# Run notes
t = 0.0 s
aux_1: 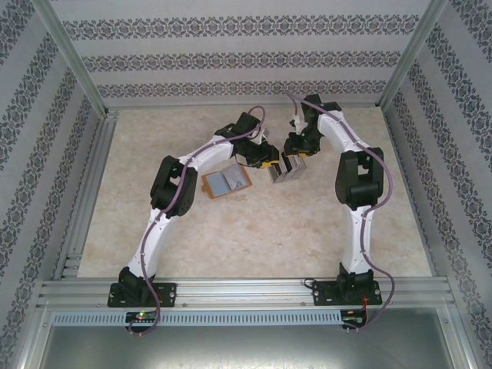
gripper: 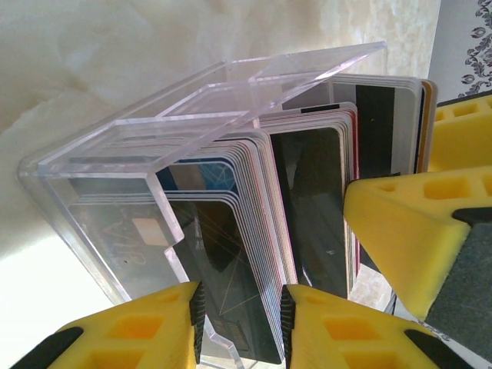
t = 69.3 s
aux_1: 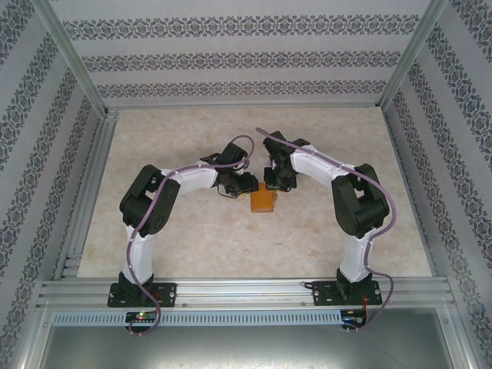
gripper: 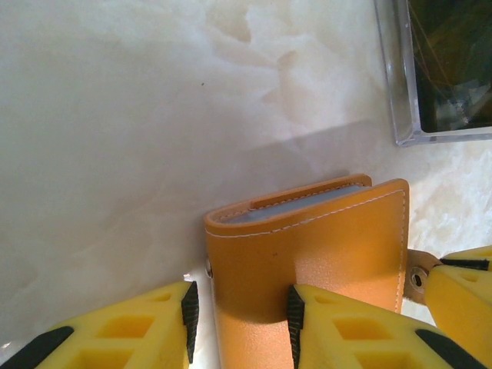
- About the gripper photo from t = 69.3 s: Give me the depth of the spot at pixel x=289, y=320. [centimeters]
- About 9.2 cm from the camera.
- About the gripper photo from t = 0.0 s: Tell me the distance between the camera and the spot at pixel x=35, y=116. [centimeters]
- Estimated at 8.8 cm.
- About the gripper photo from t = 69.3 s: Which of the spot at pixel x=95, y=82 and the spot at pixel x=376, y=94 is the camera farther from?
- My answer is the spot at pixel x=376, y=94.
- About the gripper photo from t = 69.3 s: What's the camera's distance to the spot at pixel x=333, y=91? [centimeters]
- 11.2 cm.
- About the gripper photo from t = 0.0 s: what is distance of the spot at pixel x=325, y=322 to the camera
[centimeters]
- Maybe 6.8 cm.
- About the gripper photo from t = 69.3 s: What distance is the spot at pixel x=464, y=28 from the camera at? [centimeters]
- The spot at pixel x=464, y=28 sits about 10.5 cm away.
